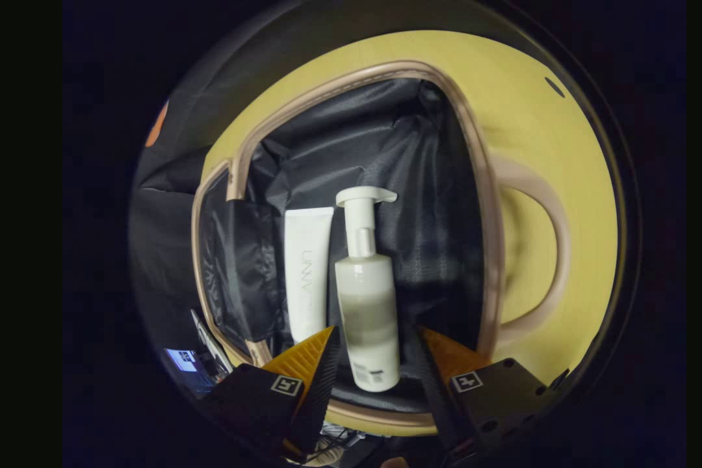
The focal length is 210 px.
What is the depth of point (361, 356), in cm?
13.3
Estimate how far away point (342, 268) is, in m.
0.135
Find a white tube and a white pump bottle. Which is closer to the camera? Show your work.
White tube: pixel (312, 316), depth ≈ 18.0 cm
White pump bottle: pixel (364, 268), depth ≈ 12.9 cm
Compare the depths: 12.9 < 18.0
Closer to the camera: white pump bottle
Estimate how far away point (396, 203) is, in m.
0.163
